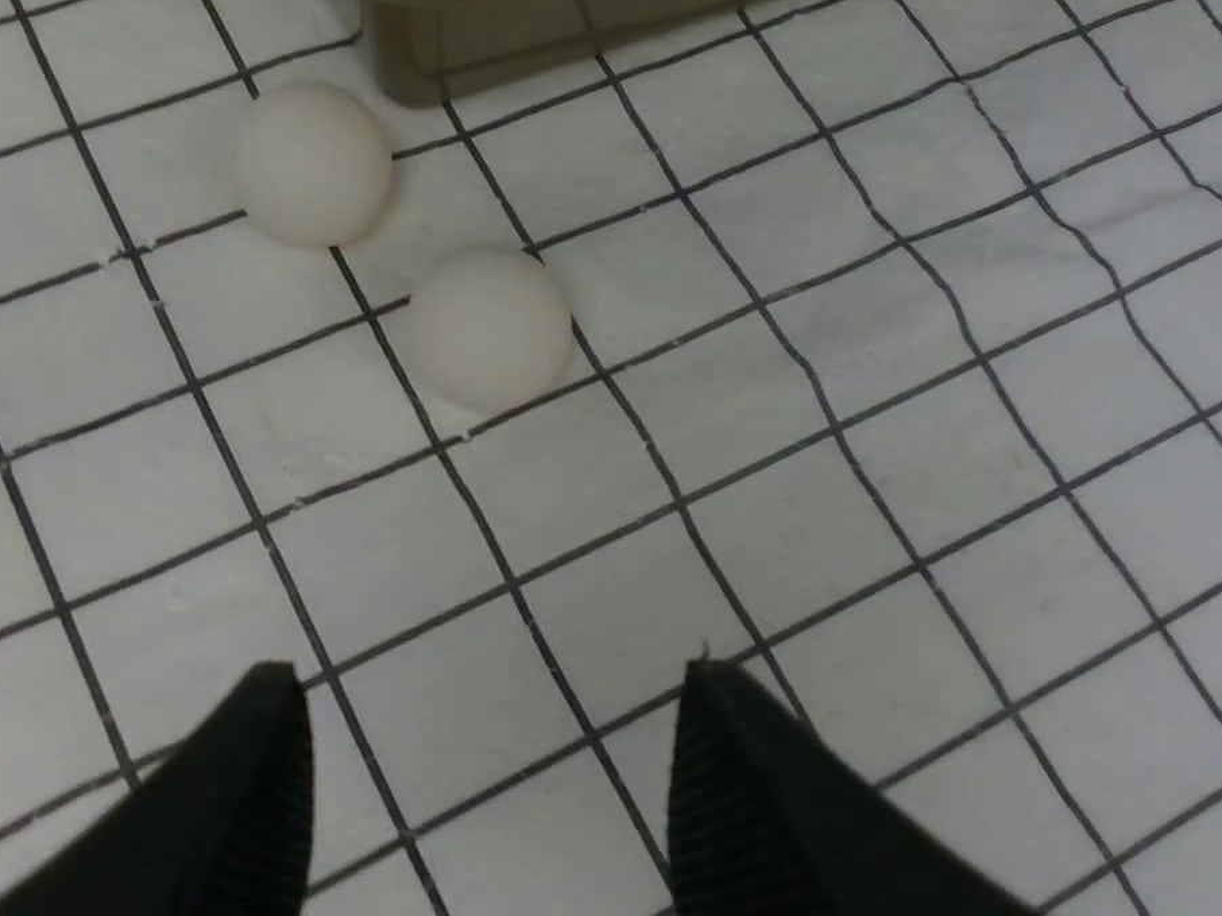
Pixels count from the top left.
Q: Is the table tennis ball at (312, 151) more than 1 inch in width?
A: yes
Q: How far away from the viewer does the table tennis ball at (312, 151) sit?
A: about 29.5 centimeters
